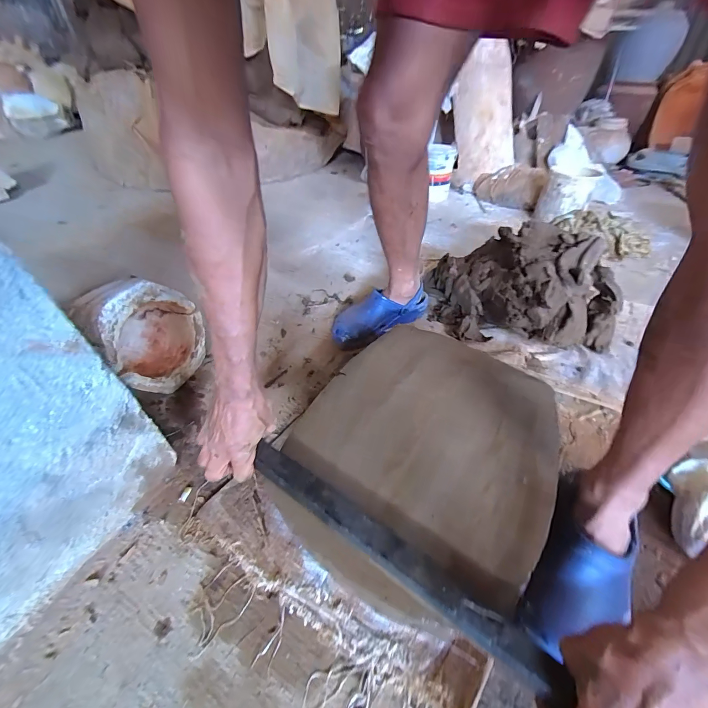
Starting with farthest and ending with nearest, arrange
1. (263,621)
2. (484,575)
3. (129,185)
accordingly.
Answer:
(129,185)
(263,621)
(484,575)

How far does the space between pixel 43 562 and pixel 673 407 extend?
28.58 inches

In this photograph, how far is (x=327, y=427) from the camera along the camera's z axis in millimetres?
488

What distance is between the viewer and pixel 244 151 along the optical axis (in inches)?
11.53

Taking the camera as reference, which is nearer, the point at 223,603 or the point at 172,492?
the point at 223,603

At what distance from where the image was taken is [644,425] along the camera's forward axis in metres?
0.35

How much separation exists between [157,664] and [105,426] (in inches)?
11.19

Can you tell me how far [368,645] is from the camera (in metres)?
0.39

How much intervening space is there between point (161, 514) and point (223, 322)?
34.6cm

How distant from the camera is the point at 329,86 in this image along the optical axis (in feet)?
4.86

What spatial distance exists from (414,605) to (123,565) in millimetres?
397

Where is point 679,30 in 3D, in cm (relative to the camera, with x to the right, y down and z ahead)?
(164.1, -163.3, 166.9)

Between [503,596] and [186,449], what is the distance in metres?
0.52

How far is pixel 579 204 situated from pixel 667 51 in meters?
1.45

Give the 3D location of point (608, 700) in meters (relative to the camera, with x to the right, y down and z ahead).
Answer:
(0.187, 0.256, 0.244)

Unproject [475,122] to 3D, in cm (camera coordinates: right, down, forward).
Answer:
(53.1, -100.8, 144.1)

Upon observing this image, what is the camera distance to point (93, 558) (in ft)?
1.50

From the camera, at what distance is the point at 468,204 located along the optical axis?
141.7 centimetres

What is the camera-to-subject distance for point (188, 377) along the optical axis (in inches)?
26.70

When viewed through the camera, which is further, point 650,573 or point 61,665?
point 650,573

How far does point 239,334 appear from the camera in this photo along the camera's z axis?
1.182 ft

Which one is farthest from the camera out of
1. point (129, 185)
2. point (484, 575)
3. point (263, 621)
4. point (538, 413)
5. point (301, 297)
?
point (129, 185)

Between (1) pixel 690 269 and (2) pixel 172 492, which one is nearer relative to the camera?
(1) pixel 690 269
